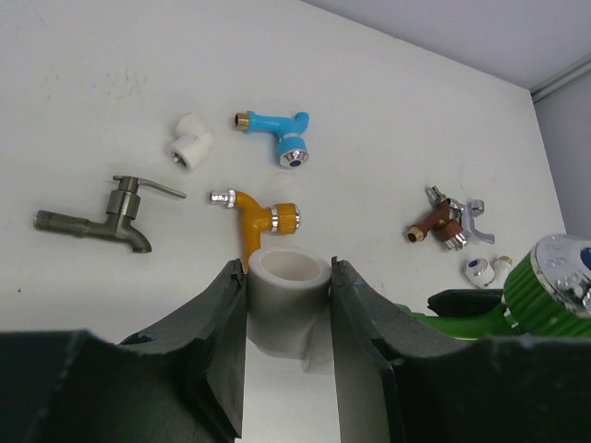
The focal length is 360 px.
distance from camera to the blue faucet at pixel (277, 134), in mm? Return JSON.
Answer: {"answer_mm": 480}
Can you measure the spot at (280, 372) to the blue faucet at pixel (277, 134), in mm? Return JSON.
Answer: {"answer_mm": 296}
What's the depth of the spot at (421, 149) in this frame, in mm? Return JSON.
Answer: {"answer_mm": 614}
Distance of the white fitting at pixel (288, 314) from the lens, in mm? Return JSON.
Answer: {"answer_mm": 133}
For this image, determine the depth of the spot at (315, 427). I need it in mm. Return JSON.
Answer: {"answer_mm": 410}
